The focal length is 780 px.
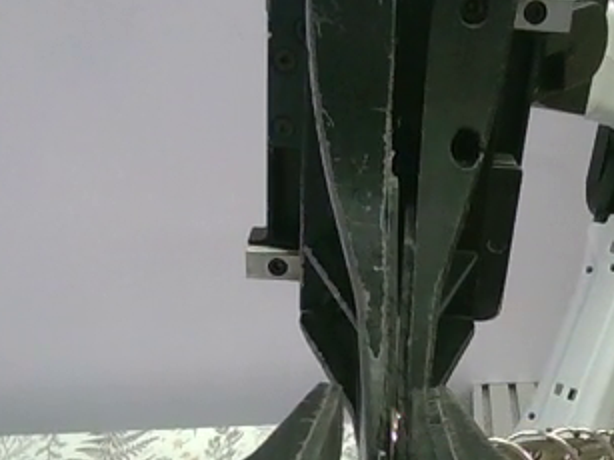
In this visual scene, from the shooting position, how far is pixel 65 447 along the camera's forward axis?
2.848 ft

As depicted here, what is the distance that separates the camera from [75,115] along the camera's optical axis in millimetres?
784

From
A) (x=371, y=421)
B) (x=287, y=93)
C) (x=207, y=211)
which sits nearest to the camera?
(x=371, y=421)

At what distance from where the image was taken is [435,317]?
0.582 feet

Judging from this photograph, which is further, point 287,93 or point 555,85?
point 555,85

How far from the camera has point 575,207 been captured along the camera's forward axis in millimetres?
752

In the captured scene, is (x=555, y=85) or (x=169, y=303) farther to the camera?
(x=169, y=303)

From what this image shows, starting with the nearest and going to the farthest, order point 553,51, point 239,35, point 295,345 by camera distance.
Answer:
point 553,51 < point 239,35 < point 295,345

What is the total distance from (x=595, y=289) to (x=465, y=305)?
32.0 centimetres

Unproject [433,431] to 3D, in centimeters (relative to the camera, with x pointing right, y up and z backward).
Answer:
(1.9, -3.0, -11.2)

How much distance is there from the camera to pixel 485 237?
219 mm

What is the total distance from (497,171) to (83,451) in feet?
2.482

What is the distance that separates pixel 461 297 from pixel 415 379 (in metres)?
0.056

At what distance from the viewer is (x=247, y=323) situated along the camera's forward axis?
0.853 m

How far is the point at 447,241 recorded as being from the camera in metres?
0.179

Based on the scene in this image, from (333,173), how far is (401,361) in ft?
0.153

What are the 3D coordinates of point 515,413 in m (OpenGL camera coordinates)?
(0.221, -0.194, -0.795)

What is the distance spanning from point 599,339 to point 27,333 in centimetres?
65.1

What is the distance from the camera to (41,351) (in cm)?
90.8

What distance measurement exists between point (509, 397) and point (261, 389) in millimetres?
280

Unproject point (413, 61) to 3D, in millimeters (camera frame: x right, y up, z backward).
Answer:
(26, 40, -190)

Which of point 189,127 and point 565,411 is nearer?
point 565,411

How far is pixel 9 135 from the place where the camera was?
0.803 m
